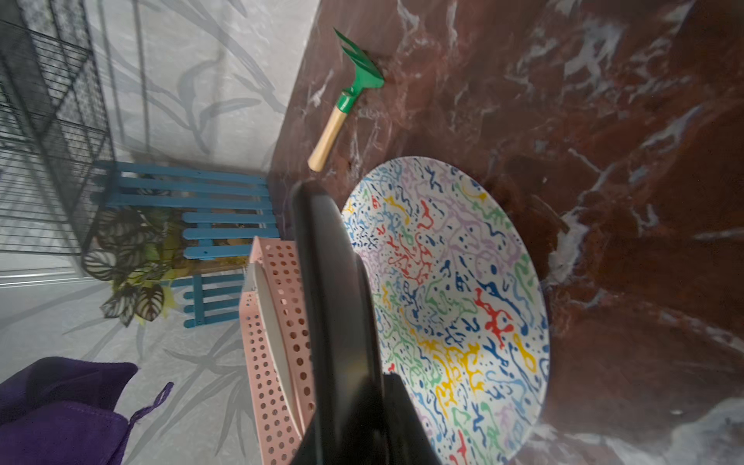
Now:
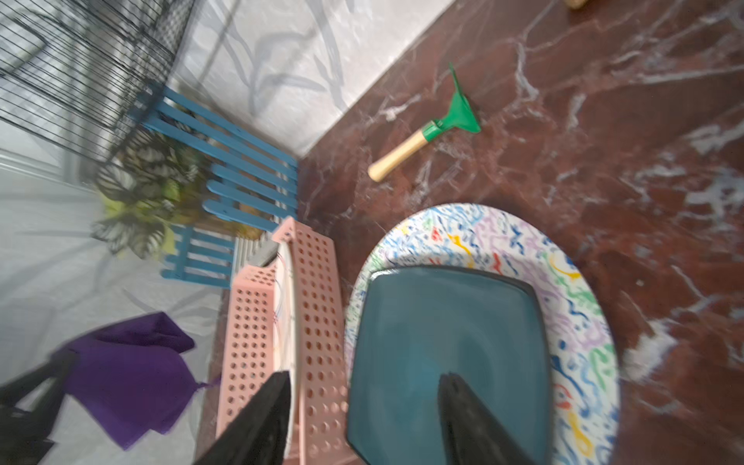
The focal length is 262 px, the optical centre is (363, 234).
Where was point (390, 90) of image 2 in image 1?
[310, 76]
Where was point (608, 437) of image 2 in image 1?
[544, 348]
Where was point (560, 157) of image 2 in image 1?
[452, 78]
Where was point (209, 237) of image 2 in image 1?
[221, 277]
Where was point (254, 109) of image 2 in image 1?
[205, 147]
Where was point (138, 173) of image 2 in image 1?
[117, 248]
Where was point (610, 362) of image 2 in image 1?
[531, 272]
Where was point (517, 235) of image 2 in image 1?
[432, 175]
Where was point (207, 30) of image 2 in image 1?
[130, 95]
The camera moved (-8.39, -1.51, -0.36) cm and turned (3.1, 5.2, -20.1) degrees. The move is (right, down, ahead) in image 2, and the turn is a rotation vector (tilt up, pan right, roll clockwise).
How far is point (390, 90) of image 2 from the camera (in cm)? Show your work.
In image 1: (310, 76)
Lens distortion: small, but non-square pixels can throw off triangulation
Estimated depth ≈ 43.1 cm
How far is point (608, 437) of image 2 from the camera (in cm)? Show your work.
In image 1: (544, 348)
Lens distortion: small, but non-square pixels can throw off triangulation
Estimated depth ≈ 15.4 cm
